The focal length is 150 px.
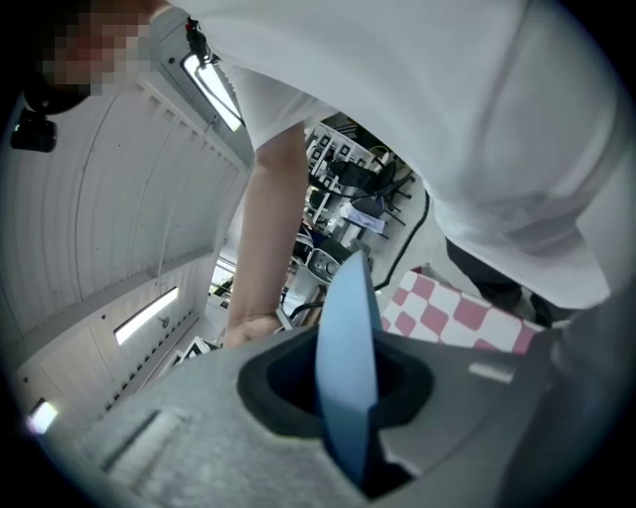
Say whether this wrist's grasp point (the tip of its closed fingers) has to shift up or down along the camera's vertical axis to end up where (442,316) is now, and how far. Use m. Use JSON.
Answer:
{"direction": "down", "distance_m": 0.138}

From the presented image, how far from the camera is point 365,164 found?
9.771 feet

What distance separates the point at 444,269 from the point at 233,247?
5.31 m

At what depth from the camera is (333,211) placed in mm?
3341

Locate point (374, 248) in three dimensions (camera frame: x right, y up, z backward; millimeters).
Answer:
(838, 61, -2478)

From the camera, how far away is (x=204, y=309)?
3.30m

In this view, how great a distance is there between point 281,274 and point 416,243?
1.91 metres

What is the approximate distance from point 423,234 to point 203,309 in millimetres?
5127

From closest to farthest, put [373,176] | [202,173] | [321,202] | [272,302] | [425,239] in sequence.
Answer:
[272,302]
[425,239]
[202,173]
[373,176]
[321,202]

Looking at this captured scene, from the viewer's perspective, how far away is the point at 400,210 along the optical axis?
2.19 metres

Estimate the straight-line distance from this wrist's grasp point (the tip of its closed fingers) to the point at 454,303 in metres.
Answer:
0.45

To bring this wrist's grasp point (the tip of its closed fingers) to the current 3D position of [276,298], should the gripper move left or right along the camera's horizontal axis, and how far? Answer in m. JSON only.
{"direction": "left", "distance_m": 0.074}

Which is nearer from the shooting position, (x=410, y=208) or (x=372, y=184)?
(x=410, y=208)

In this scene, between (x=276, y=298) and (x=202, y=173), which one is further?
(x=202, y=173)

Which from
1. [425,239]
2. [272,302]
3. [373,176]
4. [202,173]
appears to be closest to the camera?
[272,302]

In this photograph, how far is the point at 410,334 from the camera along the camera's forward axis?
16.89 inches

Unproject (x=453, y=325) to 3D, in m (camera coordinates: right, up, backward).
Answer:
(0.358, -0.206, -0.316)

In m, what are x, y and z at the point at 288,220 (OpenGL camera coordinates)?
(-0.051, 0.045, -0.207)

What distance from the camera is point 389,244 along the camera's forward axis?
215.2 centimetres

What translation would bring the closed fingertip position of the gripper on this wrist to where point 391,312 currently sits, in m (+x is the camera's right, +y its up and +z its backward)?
(0.263, -0.192, -0.451)

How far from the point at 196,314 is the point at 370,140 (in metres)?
6.38

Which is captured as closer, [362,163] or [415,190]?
[415,190]

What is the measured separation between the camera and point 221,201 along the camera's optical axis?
2.78 metres

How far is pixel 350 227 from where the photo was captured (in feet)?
10.86

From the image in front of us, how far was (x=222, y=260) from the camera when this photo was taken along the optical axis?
4.45m

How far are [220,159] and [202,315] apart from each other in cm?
394.8

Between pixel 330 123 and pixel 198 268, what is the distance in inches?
199.26
